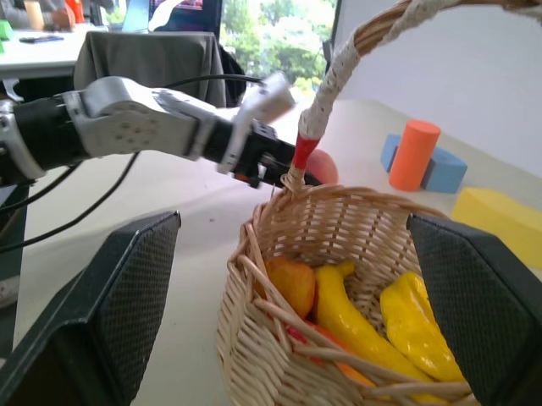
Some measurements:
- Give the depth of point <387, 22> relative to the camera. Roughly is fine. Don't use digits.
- One hundred sixty-five millimetres.
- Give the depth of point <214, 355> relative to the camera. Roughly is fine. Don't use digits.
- Two hundred fifty-four millimetres.
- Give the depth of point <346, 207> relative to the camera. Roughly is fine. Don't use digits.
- Three hundred one millimetres.
